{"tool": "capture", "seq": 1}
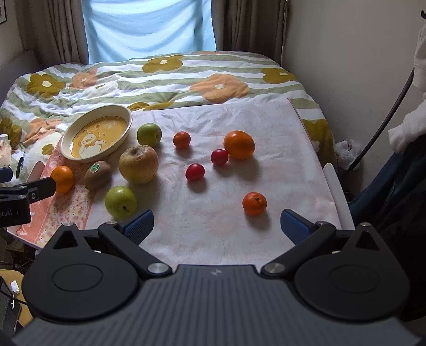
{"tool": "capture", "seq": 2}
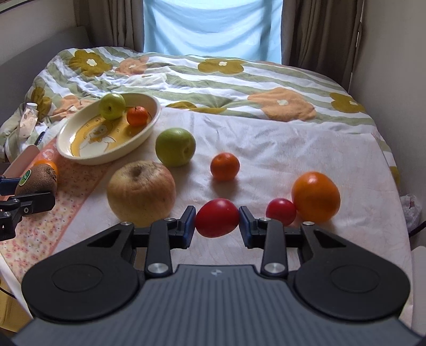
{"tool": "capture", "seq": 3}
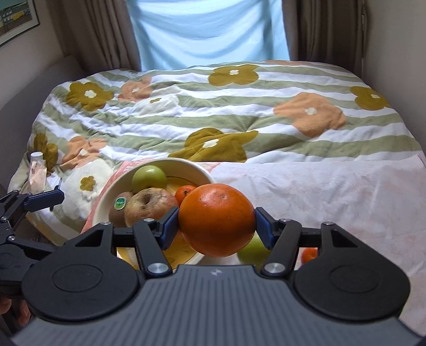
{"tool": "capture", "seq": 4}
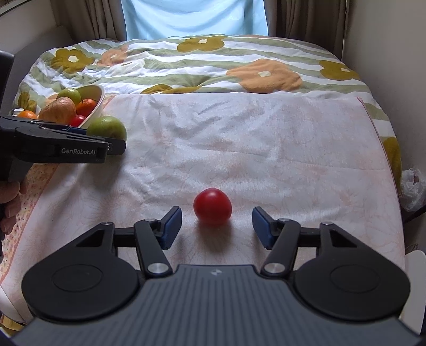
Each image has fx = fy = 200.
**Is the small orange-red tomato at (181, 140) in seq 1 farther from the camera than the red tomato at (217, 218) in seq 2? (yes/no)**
Yes.

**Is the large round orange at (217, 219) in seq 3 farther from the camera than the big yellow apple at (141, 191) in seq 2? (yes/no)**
No.

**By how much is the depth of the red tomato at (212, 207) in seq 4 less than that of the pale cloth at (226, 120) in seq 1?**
0.319 metres.

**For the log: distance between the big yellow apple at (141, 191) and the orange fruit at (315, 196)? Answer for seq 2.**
0.172 metres.

